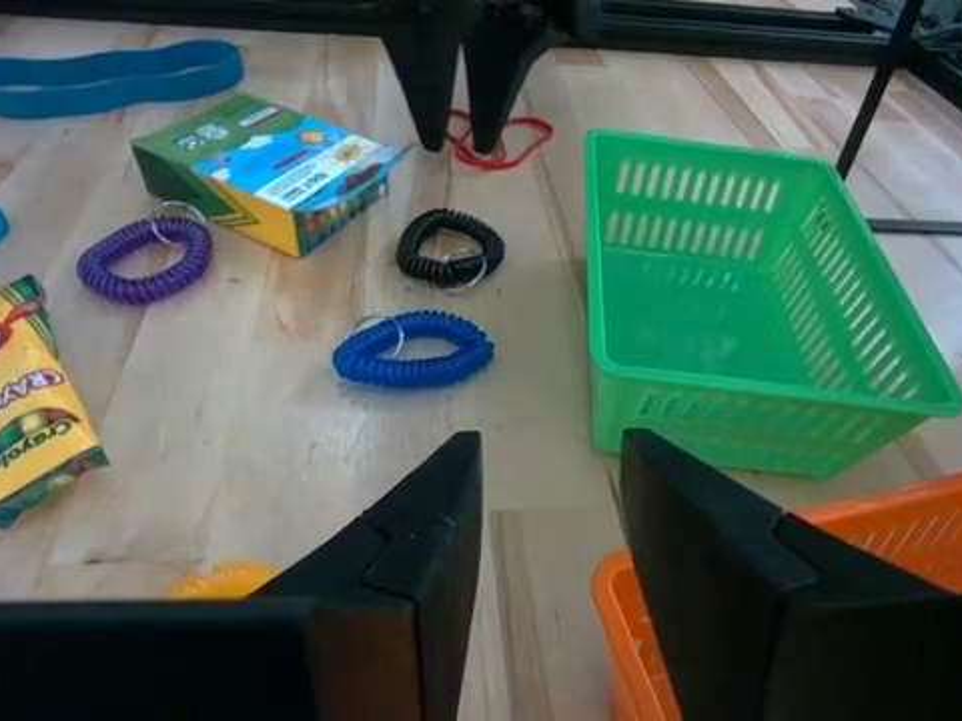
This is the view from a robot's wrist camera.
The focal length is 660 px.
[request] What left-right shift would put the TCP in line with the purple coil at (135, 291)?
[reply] It's 16.1 centimeters to the left.
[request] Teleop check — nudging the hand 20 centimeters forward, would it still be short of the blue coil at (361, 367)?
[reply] no
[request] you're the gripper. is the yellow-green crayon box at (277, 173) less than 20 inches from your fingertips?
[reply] yes
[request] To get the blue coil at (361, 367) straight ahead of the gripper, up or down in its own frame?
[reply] It's down.
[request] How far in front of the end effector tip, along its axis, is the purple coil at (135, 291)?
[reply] About 16.0 centimeters along the axis.
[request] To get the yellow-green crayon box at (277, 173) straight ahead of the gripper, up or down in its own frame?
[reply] Shift up.
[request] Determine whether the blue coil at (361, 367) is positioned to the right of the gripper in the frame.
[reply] no
